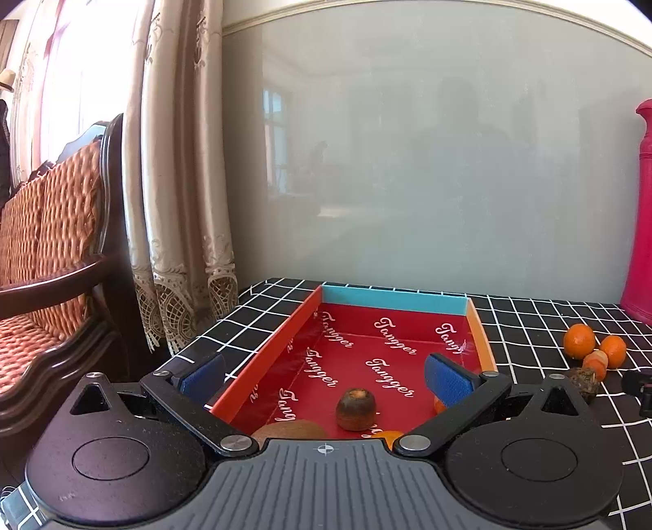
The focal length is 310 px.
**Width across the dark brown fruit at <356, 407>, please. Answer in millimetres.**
29 mm

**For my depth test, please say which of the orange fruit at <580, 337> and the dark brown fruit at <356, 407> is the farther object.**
I'd go with the orange fruit.

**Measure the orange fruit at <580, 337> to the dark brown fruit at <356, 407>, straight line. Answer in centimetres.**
Roughly 26.6 cm.

